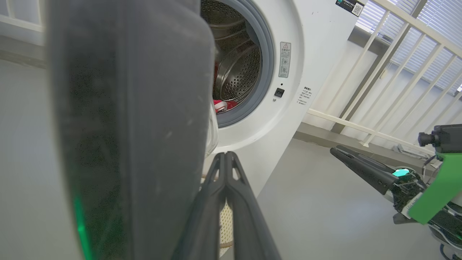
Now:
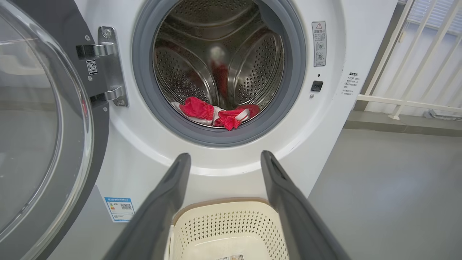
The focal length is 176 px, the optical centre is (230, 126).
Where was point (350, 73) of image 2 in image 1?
[305, 87]
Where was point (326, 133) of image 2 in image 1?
[281, 132]
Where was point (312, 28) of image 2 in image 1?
[280, 46]
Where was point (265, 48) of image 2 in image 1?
[253, 56]
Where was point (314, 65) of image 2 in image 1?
[279, 75]
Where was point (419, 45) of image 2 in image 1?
[396, 84]
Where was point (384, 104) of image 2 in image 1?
[358, 131]
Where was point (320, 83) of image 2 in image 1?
[282, 90]
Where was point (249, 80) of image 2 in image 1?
[236, 81]
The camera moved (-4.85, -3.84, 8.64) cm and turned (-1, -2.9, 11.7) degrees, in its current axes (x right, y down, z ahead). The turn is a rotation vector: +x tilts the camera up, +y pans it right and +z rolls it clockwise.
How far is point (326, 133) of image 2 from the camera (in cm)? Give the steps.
In image 1: (281, 132)
Lens distortion: small
Corrected for the turn = (281, 132) rotated by (1, 2.9, -11.7) degrees = (291, 117)
Disparity in x = 291 - 326 = -35 px
Pixels from centre = 291 - 230 = 61 px
Depth = (focal length * move right - pixels from centre * move ahead) / disparity = (176 * (-4.85) - 61 * 8.64) / (-35) = (-853.6 - 527.04) / (-35) = -1380.64 / (-35) = 39.4 cm
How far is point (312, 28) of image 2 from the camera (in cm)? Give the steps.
In image 1: (280, 46)
Lens distortion: small
Corrected for the turn = (280, 46) rotated by (1, 2.9, -11.7) degrees = (272, 32)
Disparity in x = 272 - 312 = -40 px
Pixels from centre = 272 - 230 = 42 px
Depth = (focal length * move right - pixels from centre * move ahead) / disparity = (176 * (-4.85) - 42 * 8.64) / (-40) = (-853.6 - 362.88) / (-40) = -1216.48 / (-40) = 30.4 cm
